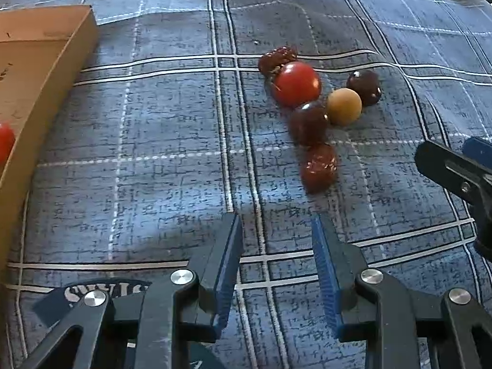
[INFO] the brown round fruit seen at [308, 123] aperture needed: 25 millimeters.
